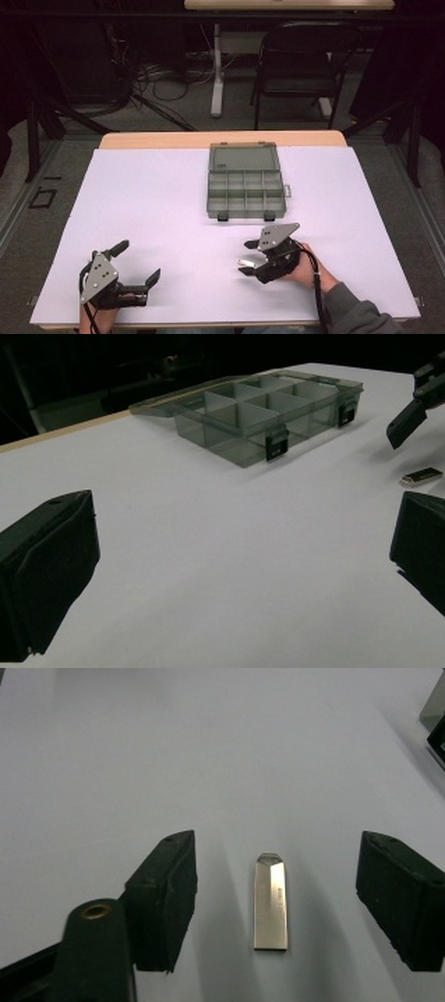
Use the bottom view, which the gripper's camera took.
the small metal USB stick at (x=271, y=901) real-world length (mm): 38
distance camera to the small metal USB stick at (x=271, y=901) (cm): 11.8
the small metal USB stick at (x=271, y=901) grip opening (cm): 1.2
